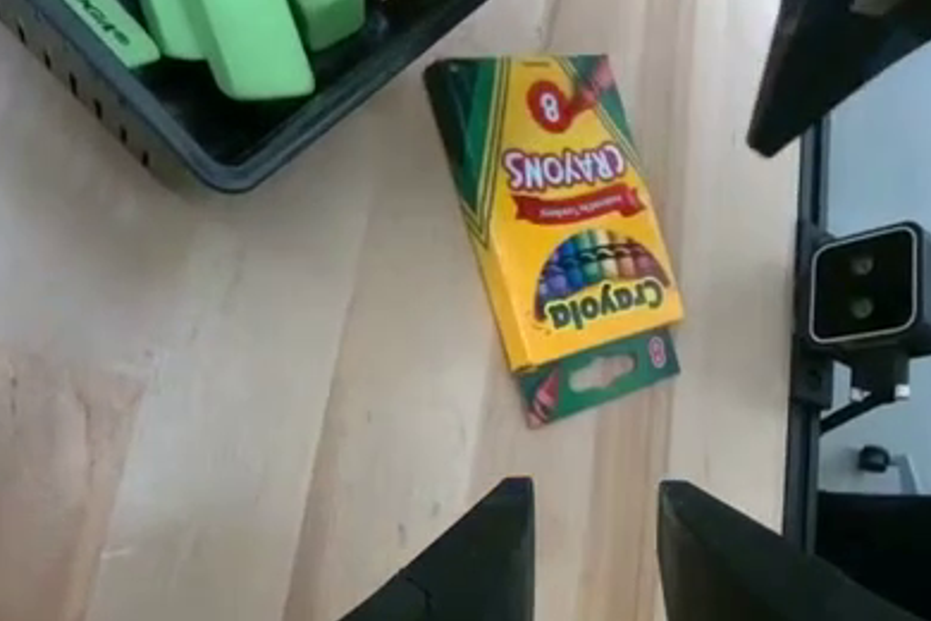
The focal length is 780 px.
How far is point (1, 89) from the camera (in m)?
0.171
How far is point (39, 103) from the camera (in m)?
0.175
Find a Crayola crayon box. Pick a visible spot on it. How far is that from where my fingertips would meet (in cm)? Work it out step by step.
Where the fingertips would meet: at (598, 510), depth ≈ 11.0 cm
Crayola crayon box: at (559, 220), depth ≈ 24.6 cm
Ahead = object depth - fingertip depth = 24.6 - 11.0 = 13.6 cm
Right of the fingertips ≈ 0.0 cm
Down from the fingertips ≈ -6.8 cm
Total distance = √(ahead² + right² + down²) = √(13.6² + 0.0² + (-6.8)²) = 15.2 cm
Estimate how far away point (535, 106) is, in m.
0.248
